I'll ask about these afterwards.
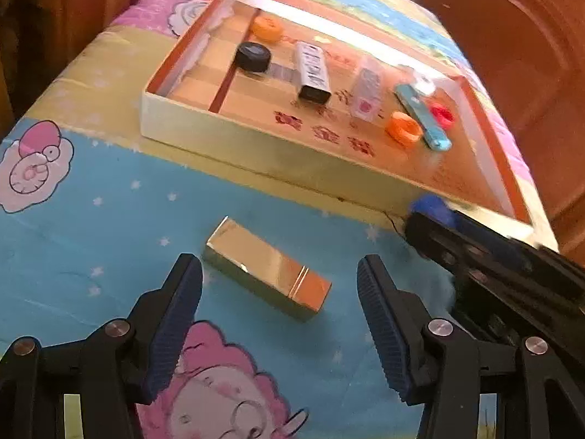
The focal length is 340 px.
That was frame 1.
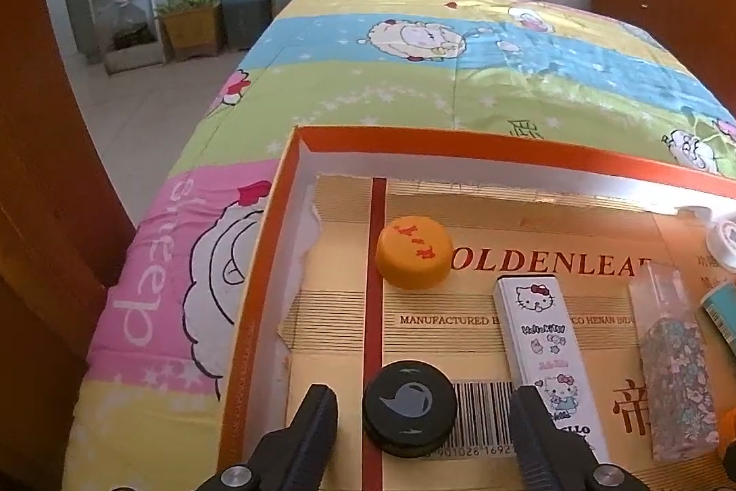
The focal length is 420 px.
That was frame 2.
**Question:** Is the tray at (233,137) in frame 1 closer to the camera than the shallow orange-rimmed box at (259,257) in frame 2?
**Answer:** No

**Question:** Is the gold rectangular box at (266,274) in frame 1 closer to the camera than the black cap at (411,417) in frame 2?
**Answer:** No

